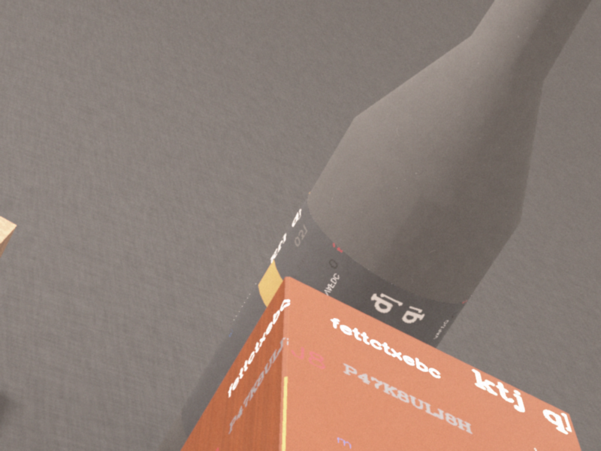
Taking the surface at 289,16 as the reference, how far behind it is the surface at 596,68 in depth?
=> 69.1 centimetres
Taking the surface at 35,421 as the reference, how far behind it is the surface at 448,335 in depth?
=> 30.8 centimetres
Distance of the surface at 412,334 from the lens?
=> 50.8 centimetres
